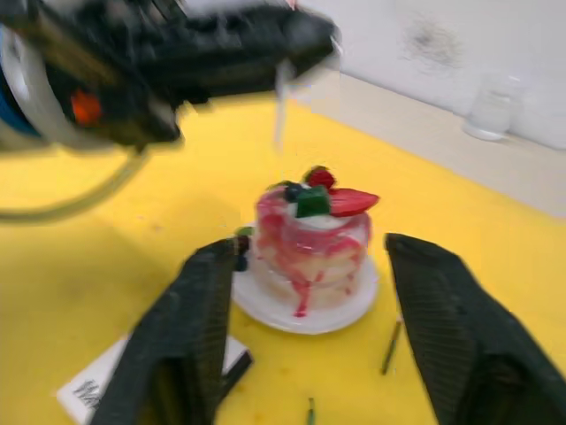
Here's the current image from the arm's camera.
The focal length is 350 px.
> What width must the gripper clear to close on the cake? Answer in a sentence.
My estimate is 7.7 cm.
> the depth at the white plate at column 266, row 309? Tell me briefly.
About 23.3 cm from the camera.
